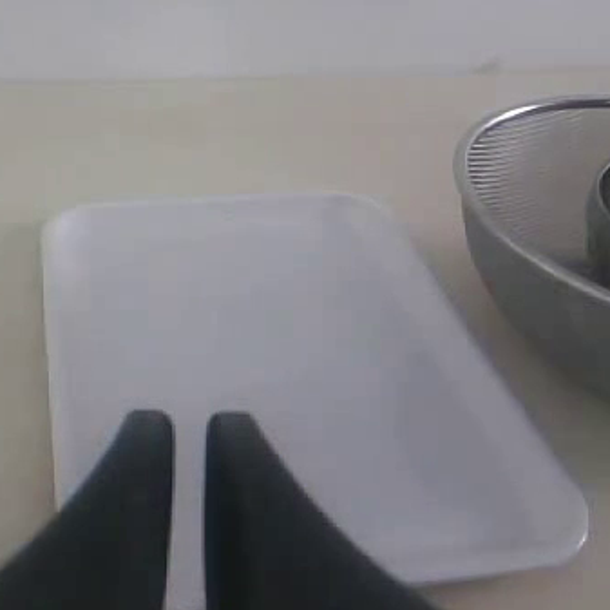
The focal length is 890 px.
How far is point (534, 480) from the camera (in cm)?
35.1
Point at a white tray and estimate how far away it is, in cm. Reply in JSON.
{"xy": [261, 328], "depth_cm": 42.7}
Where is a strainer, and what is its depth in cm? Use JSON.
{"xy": [534, 290], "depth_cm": 35.5}
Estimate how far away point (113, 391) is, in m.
0.386
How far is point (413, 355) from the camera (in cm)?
41.3
